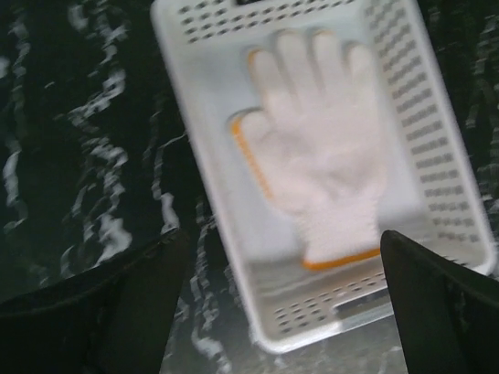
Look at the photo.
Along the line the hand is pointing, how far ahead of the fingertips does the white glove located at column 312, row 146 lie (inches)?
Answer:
7.1 in.
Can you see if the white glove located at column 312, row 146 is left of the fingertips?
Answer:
No.
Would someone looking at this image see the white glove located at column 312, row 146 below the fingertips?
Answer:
No.
